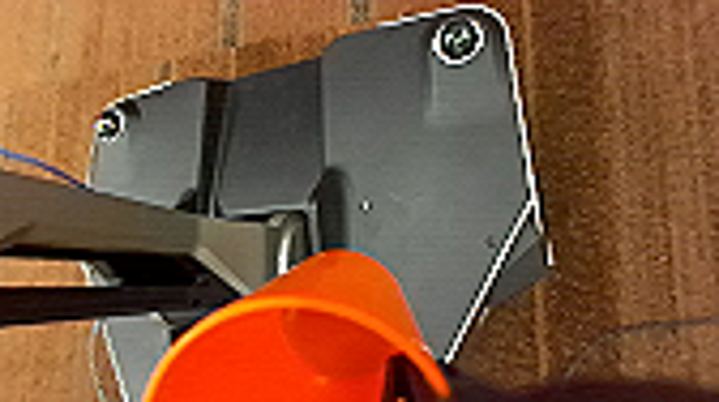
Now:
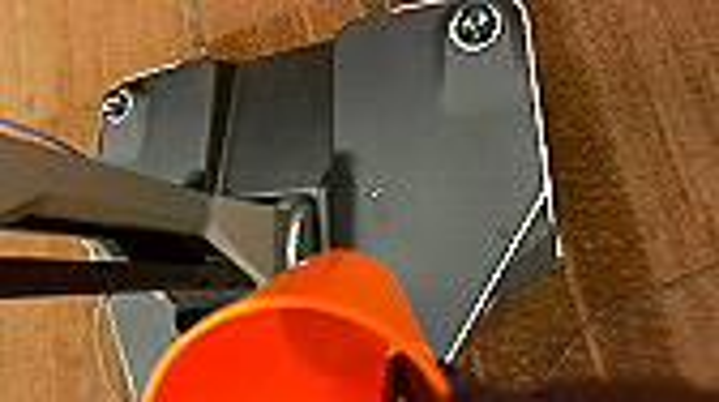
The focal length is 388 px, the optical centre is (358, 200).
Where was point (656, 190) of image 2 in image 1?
[649, 315]
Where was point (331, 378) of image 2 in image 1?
moved
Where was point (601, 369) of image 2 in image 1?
out of view
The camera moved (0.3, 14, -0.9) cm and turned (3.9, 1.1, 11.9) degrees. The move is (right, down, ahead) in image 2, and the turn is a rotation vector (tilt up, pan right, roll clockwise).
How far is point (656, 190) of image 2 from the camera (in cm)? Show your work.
Same point in image 1: (649, 315)
Lens distortion: small
With the camera's turn undone = (649, 315) rotated by (-3.9, -1.1, -11.9) degrees = (663, 280)
Disparity in y = 280 - 190 = 90 px
Pixels from centre = 280 - 200 = 80 px
Depth = (focal length × move down - pixels from centre × move ahead) / disparity = (388 × 14 - 80 × (-0.9)) / 90 = (5432 - (-72)) / 90 = 5504 / 90 = 61.2 cm
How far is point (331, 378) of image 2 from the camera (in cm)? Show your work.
Same point in image 1: it moved, so can't triangulate
Depth by eye ≈ 16.4 cm
